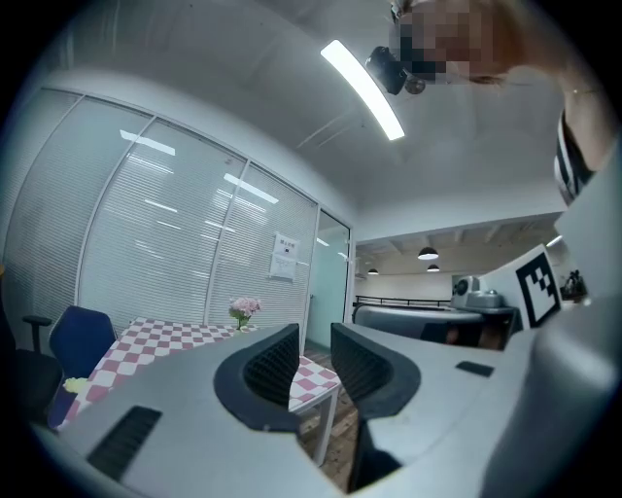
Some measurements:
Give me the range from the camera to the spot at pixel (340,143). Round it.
As far as I can tell, the spot at pixel (340,143) is 7 feet from the camera.
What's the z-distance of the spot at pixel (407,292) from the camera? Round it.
In camera coordinates, the spot at pixel (407,292) has a depth of 16 feet.
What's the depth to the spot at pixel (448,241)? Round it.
The range from the camera to the spot at pixel (448,241) is 14 feet.
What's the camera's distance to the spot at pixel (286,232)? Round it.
As far as I can tell, the spot at pixel (286,232) is 5 feet from the camera.
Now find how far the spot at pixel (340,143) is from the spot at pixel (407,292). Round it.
A string stretched from the spot at pixel (407,292) to the spot at pixel (340,143) would measure 17 feet.
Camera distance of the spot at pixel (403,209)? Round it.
In camera coordinates, the spot at pixel (403,209) has a depth of 7 feet.
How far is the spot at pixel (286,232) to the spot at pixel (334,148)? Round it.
In the real scene, the spot at pixel (286,232) and the spot at pixel (334,148) are separated by 6 feet, point to point.
